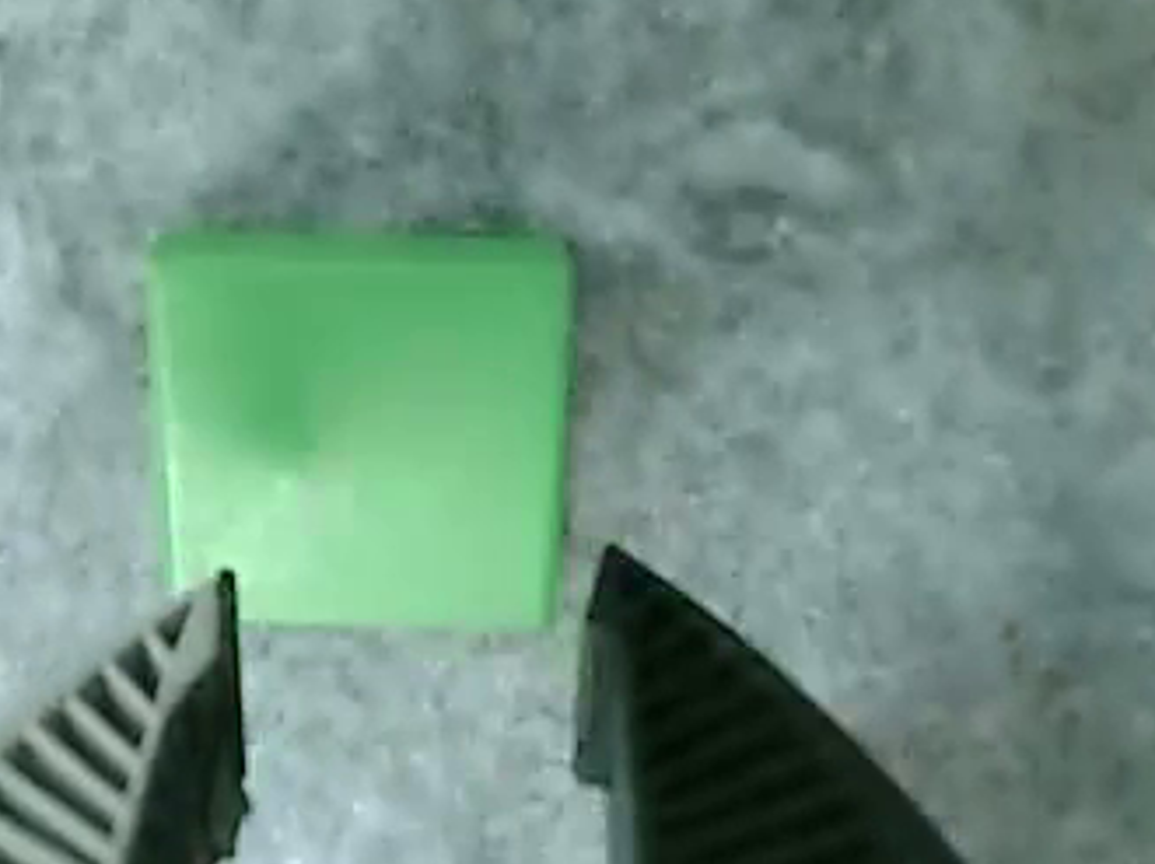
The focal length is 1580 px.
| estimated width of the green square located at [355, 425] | 4 centimetres |
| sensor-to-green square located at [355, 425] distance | 14 centimetres |
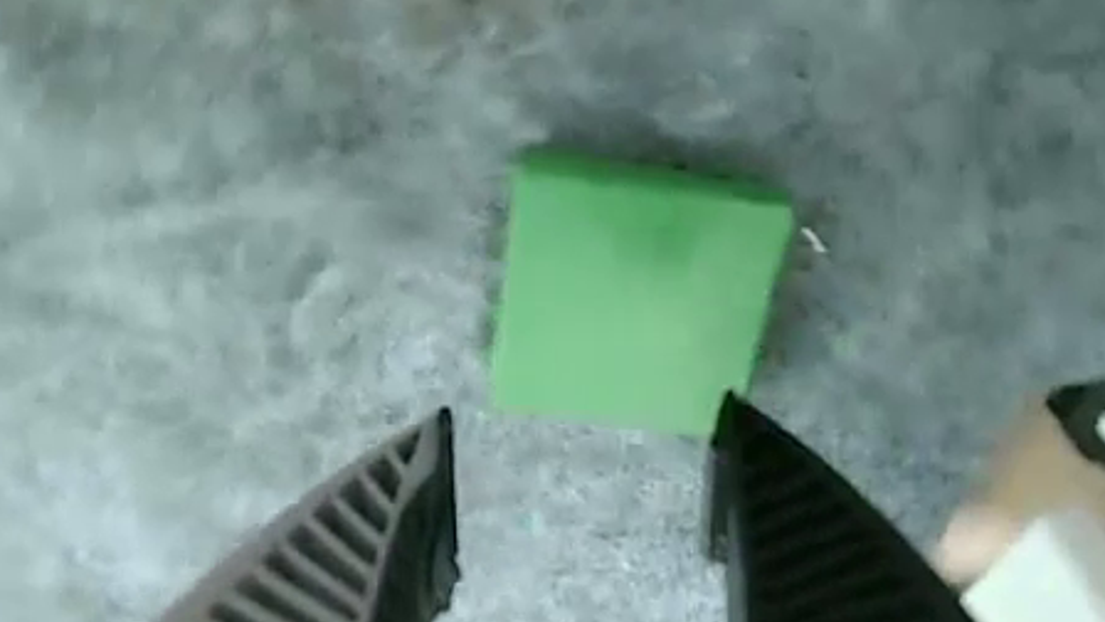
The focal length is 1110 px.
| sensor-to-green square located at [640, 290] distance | 15 centimetres |
